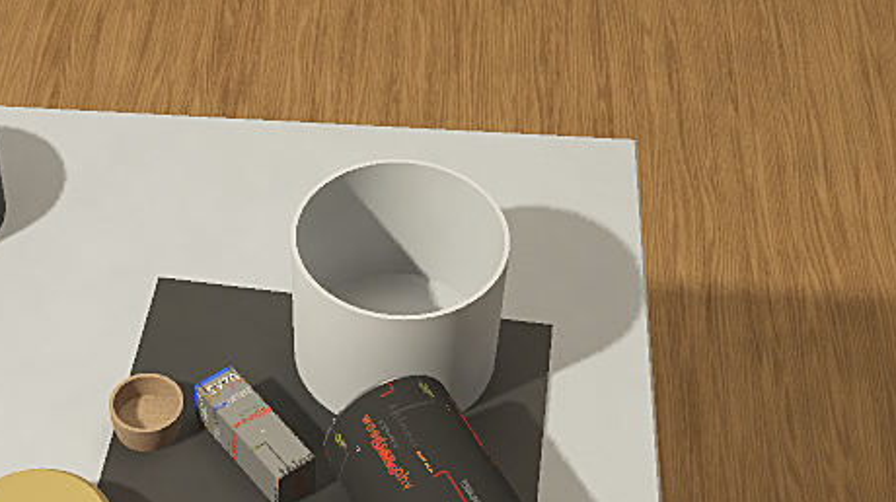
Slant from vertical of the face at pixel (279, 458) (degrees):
89
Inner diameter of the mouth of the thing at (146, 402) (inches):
1.4
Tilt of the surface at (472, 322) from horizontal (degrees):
89
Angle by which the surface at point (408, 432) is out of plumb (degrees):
81
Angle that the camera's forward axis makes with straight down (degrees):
43
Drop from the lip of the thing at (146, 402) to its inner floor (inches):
0.6
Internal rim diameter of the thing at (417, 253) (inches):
4.5
